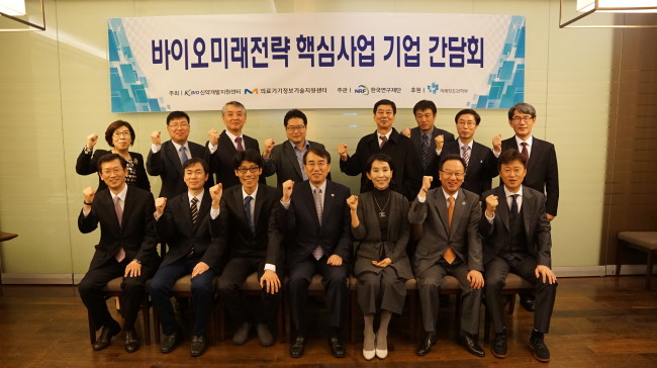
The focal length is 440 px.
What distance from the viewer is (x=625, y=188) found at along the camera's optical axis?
4.68m

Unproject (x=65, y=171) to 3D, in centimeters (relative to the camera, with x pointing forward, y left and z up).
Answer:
(450, 267, 13)

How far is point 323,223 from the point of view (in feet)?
10.7

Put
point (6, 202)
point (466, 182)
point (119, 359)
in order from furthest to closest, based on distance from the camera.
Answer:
point (6, 202) → point (466, 182) → point (119, 359)

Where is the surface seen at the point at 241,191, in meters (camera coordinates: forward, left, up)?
(3.29, 0.65, -0.06)

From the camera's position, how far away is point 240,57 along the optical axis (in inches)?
166

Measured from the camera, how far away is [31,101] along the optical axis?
440 centimetres

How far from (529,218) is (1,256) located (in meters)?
5.05

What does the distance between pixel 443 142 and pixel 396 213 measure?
34.6 inches

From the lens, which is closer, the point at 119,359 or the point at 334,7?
the point at 119,359

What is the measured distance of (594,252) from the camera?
15.6 ft

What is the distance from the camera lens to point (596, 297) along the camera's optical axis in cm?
409

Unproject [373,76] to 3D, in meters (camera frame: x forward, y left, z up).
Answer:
(4.26, -0.43, 1.03)

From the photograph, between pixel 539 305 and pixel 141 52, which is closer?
pixel 539 305

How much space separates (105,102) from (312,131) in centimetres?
206

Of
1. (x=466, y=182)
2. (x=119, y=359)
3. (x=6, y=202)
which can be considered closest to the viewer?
(x=119, y=359)

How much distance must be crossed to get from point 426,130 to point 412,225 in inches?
36.7

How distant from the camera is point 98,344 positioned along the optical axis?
3.13 meters

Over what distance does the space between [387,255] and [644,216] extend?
330cm

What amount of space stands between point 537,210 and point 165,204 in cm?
266

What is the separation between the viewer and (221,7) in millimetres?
4270

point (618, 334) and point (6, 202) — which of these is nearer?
point (618, 334)

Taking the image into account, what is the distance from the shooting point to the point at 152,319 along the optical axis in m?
3.63
